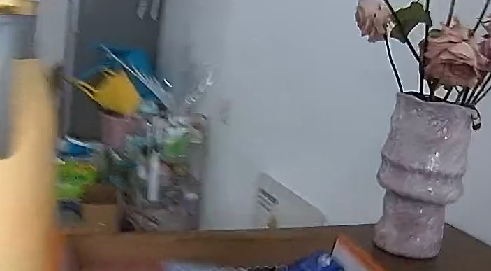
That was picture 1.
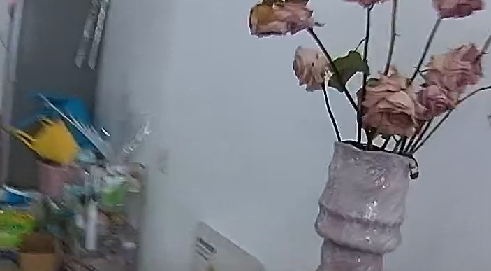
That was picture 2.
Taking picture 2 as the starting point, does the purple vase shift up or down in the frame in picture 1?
up
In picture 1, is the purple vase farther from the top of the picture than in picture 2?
no
